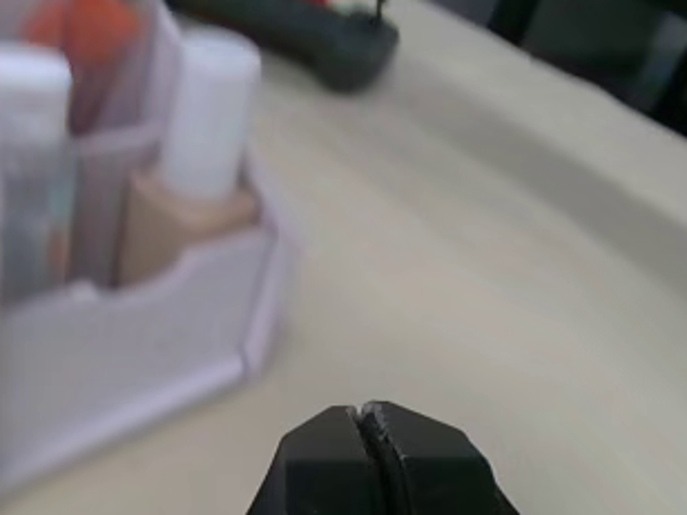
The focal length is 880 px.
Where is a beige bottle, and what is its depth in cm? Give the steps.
Pixel: (186, 201)
Edge pixels: (186, 248), (217, 30)
Span in the image = sqrt((217 - 186)^2 + (248 - 30)^2) = 220 px
Actual span: about 6.5 cm
Depth = focal length * actual span / span in the image = 880 * 6.5 / 220 = 26.0 cm
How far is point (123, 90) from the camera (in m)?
0.304
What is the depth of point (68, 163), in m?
0.242
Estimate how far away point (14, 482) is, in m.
0.253
